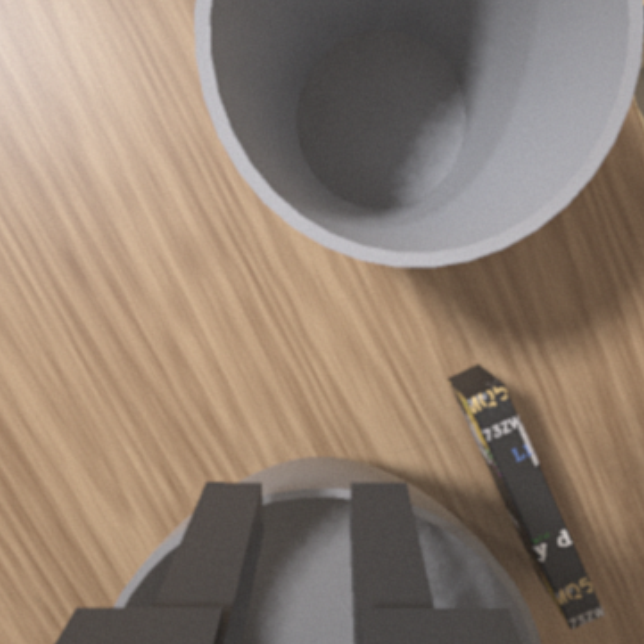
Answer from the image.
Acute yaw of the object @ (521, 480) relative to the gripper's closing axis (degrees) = 64
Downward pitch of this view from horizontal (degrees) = 83
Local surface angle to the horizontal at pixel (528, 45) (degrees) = 81
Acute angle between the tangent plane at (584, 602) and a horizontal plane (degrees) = 0
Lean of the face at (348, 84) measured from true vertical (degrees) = 90
